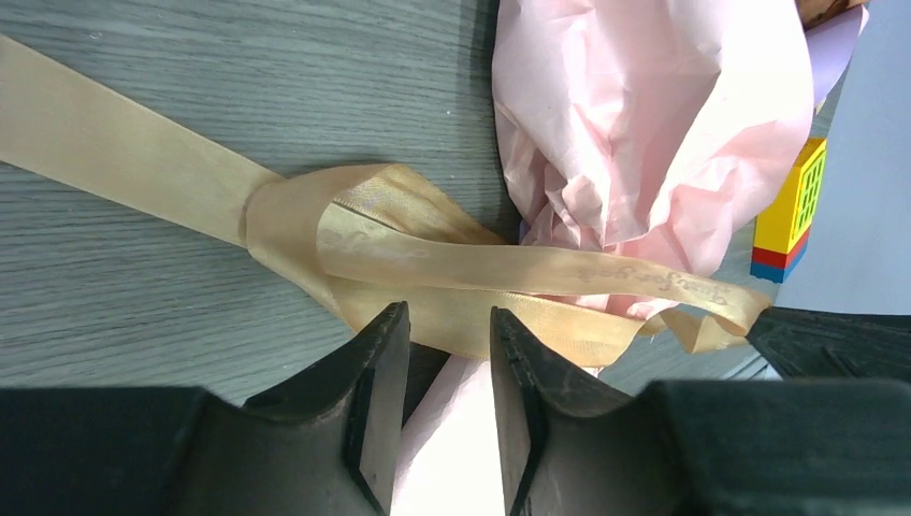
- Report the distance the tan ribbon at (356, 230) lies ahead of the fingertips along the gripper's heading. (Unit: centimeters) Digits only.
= 2.5
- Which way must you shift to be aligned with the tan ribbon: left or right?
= left
